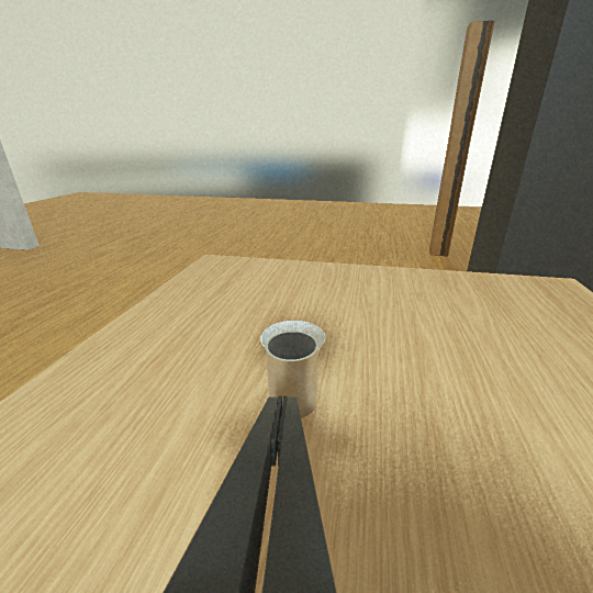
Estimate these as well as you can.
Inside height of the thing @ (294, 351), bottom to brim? 6 cm
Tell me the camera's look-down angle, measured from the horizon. 26°
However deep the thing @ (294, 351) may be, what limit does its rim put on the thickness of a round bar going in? 4 cm
